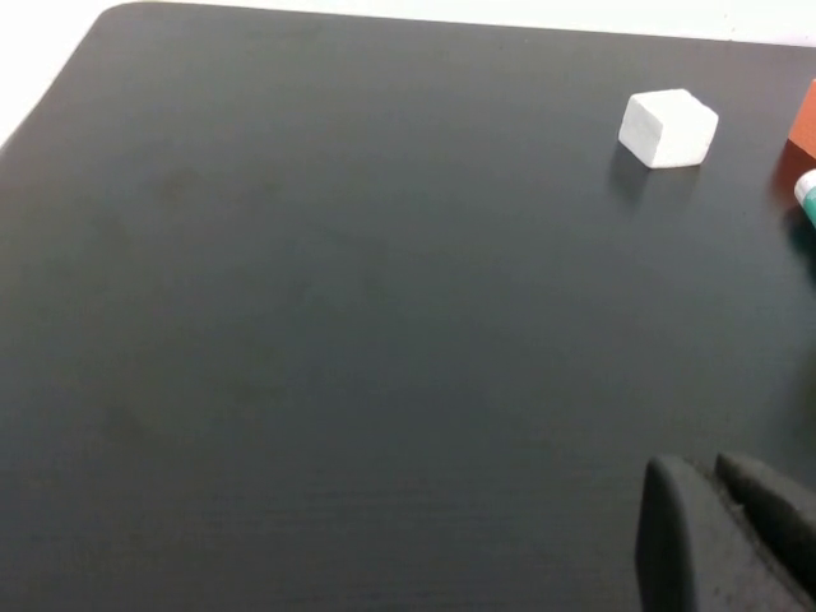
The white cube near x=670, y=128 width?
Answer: Roughly 4.9 cm.
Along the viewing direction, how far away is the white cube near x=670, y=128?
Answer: Roughly 39.9 cm.
